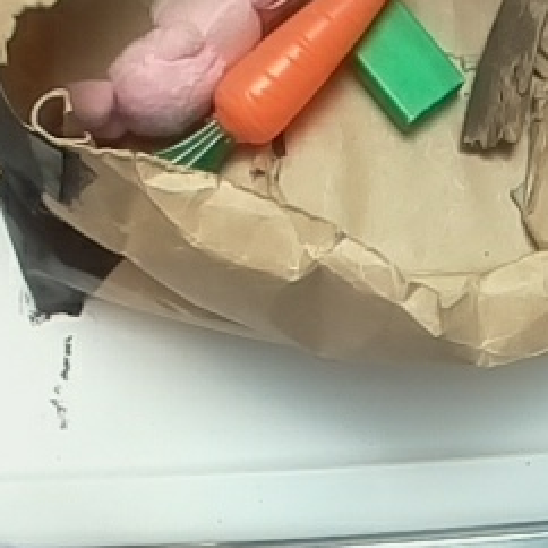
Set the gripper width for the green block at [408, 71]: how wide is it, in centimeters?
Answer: 4.1 cm.
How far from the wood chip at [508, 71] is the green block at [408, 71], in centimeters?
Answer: 3.8 cm.
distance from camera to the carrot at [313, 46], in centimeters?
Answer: 27.5 cm.
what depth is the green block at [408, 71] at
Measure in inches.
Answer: 11.3 in.
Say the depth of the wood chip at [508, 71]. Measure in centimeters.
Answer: 28.3 cm.
